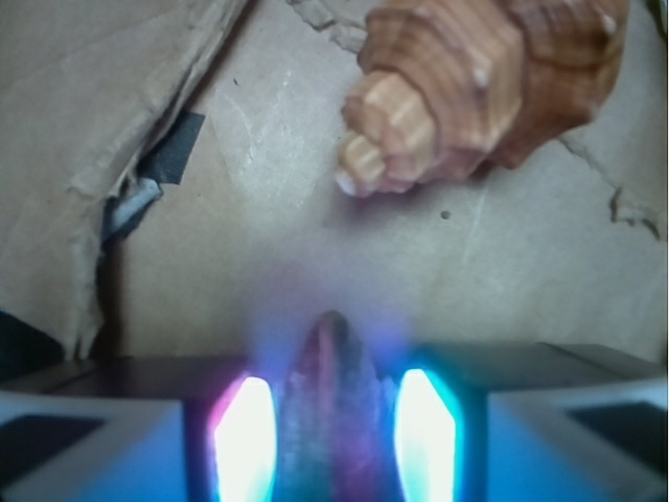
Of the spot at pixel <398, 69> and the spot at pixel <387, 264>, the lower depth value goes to the spot at pixel <398, 69>.
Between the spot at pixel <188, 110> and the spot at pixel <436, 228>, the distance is 2 in.
